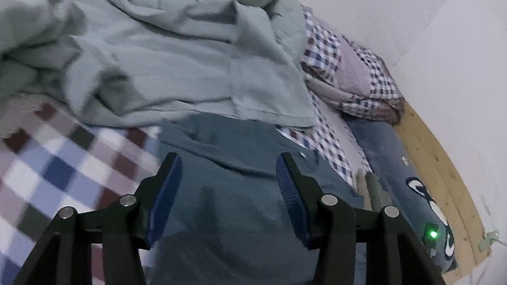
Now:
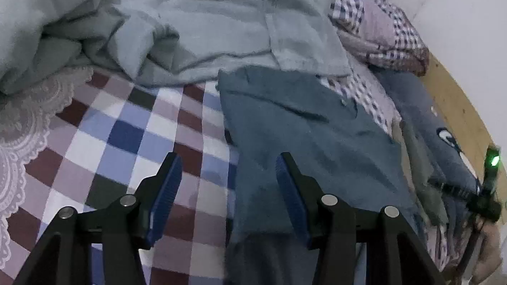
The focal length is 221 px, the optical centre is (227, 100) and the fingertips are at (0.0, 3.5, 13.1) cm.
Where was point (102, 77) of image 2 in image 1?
[50, 109]
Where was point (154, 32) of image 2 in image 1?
[103, 72]
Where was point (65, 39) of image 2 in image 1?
[24, 64]
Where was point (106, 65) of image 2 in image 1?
[57, 97]
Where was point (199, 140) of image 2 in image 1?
[128, 187]
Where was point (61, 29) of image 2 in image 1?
[20, 54]
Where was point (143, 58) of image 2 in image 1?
[88, 97]
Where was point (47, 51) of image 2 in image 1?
[5, 74]
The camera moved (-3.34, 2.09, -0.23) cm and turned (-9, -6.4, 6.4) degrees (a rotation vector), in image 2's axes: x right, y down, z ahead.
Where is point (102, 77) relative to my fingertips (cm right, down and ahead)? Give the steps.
Match in image 1: (50, 109)
Lens distortion: too large to triangulate
Depth ≈ 18.4 cm
Right of the camera ≈ -11.8 cm
Down from the camera ≈ -2.2 cm
From the fingertips = (right, down, depth) - fingertips = (-11.8, -2.2, 18.4) - (0.0, 3.5, 13.1) = (-11.8, -5.7, 5.3) cm
Between the fingers? no
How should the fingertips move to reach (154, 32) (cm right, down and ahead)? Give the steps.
Match in image 1: (103, 72)
Lens distortion: too large to triangulate
Depth ≈ 19.9 cm
Right of the camera ≈ -7.0 cm
Down from the camera ≈ -6.7 cm
From the fingertips = (right, down, depth) - fingertips = (-7.0, -6.7, 19.9) - (0.0, 3.5, 13.1) = (-7.0, -10.2, 6.8) cm
Between the fingers? no
